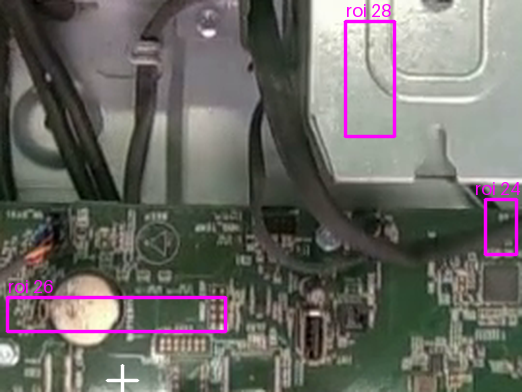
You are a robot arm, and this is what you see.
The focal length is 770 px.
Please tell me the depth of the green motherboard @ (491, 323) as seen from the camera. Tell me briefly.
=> Estimated at 236 mm.
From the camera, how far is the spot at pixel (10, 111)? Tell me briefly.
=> 242 mm from the camera.
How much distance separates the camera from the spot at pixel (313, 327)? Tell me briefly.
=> 220 mm, roughly.
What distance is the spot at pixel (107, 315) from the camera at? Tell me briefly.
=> It's 223 mm away.
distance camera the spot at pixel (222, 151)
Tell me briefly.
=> Close to 244 mm.
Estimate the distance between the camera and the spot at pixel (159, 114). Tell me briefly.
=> It's roughly 244 mm from the lens.
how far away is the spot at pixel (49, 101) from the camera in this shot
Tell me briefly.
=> It's about 233 mm away.
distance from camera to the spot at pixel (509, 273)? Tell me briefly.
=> Somewhere near 236 mm.
